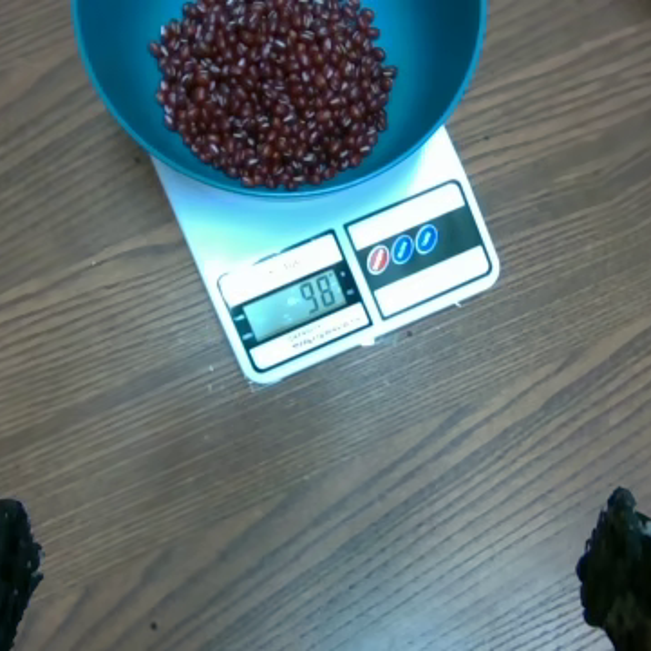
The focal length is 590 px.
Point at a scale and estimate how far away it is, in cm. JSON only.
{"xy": [330, 268], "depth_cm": 31.5}
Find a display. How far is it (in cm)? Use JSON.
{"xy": [297, 304], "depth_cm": 31.5}
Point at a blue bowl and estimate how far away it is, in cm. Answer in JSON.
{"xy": [431, 28], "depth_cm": 28.3}
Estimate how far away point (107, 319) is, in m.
0.326
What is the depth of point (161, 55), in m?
0.287
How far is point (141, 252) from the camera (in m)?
0.329
